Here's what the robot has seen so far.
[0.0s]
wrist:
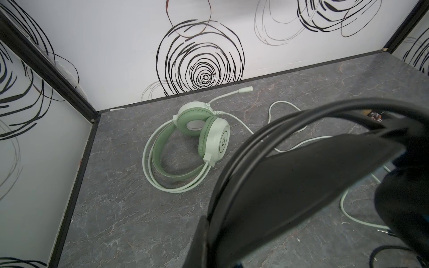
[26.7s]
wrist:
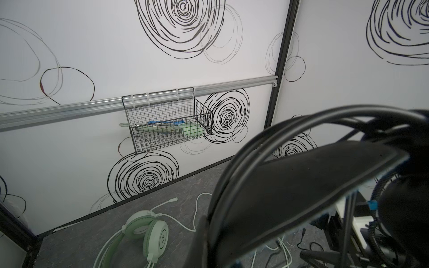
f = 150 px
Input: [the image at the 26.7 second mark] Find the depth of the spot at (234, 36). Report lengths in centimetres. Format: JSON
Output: {"value_cm": 63.0}
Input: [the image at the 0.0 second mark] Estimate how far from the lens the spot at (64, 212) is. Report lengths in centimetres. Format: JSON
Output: {"value_cm": 38.7}
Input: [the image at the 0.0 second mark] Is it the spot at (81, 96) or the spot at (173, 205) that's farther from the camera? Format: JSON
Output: {"value": "spot at (81, 96)"}
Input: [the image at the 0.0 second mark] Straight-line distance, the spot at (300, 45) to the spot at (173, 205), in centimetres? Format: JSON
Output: {"value_cm": 64.3}
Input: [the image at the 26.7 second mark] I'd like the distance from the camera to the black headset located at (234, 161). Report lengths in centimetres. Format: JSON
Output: {"value_cm": 9.1}
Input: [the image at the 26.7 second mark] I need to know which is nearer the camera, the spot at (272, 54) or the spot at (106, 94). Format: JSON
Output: {"value": "spot at (106, 94)"}
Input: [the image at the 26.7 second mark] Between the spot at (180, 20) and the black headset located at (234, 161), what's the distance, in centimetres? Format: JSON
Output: {"value_cm": 57.9}
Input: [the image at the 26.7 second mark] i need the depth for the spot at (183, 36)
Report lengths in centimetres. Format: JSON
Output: {"value_cm": 53.4}
